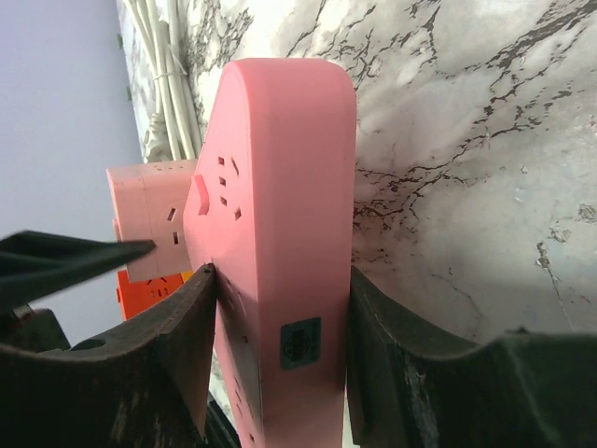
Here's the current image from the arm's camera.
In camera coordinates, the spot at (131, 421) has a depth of sixty-three millimetres.
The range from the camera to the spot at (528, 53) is ninety-two millimetres.
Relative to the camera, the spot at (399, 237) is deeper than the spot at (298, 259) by forty-six millimetres.
